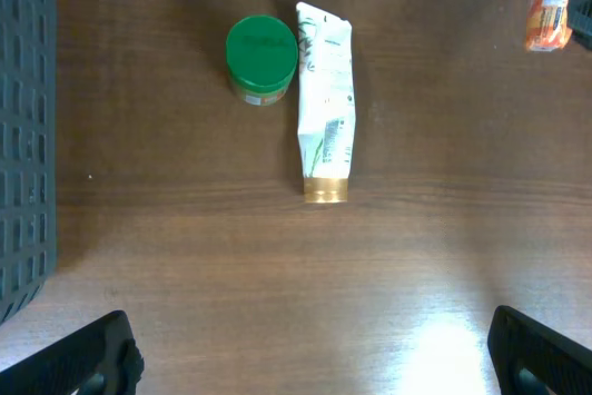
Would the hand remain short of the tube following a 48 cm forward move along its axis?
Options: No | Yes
No
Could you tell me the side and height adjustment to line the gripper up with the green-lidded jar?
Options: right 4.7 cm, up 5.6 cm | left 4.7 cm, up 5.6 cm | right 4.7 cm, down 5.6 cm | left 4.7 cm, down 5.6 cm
left 4.7 cm, up 5.6 cm
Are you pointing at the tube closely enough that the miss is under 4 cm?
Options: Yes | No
Yes
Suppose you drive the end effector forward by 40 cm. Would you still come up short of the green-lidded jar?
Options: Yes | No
No
